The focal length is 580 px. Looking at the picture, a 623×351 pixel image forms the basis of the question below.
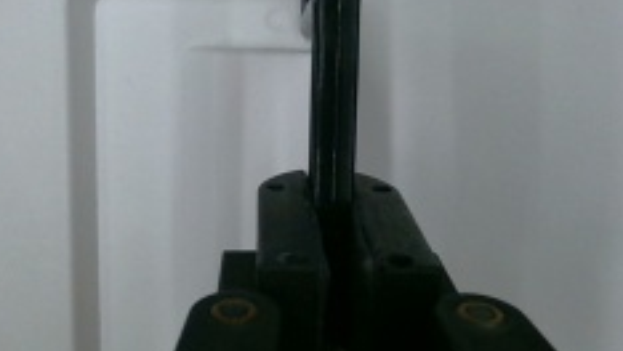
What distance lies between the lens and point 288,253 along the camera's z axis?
82 mm

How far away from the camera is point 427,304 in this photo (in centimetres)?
7.9

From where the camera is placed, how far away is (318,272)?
79 millimetres

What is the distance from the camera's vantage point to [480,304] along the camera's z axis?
0.08m
